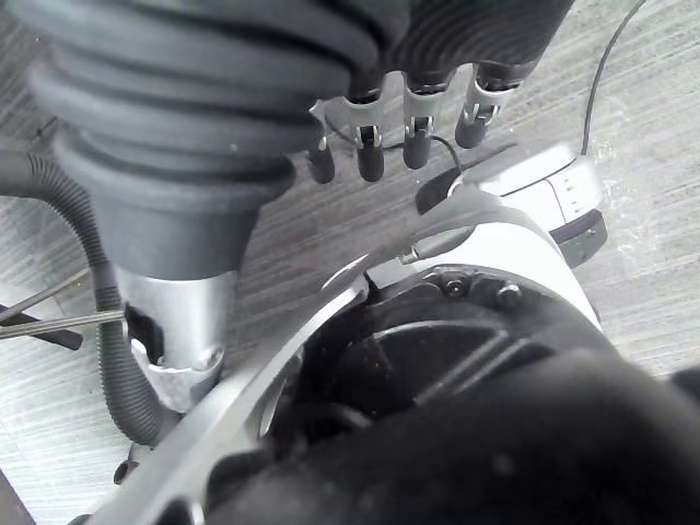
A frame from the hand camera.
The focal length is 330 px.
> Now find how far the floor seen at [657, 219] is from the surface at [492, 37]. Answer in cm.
68.4 centimeters.
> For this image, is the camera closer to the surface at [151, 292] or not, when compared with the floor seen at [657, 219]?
Yes.
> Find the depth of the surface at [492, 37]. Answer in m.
0.076 meters.
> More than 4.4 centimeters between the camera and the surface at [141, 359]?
Yes.
